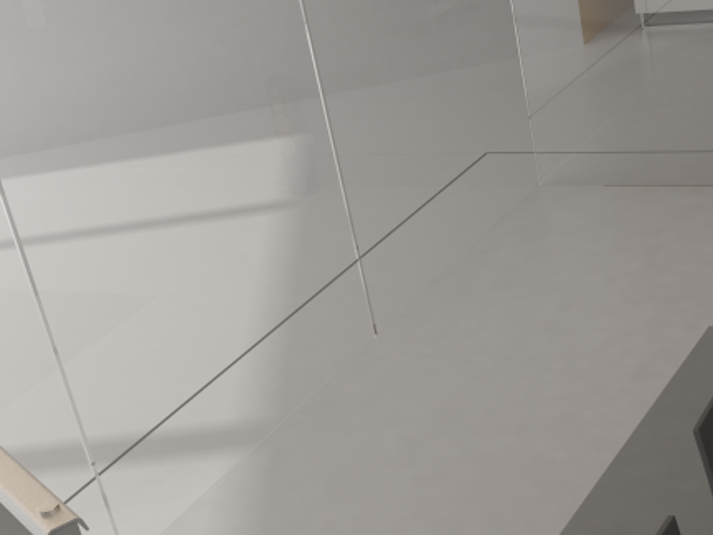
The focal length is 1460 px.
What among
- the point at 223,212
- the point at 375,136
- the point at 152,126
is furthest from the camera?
the point at 375,136

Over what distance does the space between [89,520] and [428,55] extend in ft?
9.84

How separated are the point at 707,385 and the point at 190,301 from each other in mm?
2041

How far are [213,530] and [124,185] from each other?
1.32 m

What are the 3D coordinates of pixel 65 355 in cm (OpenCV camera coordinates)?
(-100, 31, 507)

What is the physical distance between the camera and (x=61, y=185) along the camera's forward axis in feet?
16.6

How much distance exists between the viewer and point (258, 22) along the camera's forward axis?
19.6ft

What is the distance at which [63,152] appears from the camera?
16.6 ft

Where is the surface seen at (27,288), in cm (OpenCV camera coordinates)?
(-109, 7, 491)

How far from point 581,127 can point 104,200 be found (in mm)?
3431

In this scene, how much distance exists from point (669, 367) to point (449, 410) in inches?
35.9

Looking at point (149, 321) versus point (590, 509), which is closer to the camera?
point (590, 509)

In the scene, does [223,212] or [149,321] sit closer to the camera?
[149,321]

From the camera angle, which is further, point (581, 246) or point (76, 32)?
point (581, 246)

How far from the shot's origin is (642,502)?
502 centimetres

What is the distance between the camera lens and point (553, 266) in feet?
23.3

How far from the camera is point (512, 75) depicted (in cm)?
786

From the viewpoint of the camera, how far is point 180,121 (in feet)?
18.3

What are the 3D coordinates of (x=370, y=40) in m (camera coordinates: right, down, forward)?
(0.07, -1.01, 6.67)

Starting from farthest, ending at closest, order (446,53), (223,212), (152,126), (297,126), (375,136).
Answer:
(446,53) → (375,136) → (297,126) → (223,212) → (152,126)

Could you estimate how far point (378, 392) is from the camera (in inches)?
246

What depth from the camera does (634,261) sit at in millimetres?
6957

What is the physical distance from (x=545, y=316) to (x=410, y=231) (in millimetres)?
823
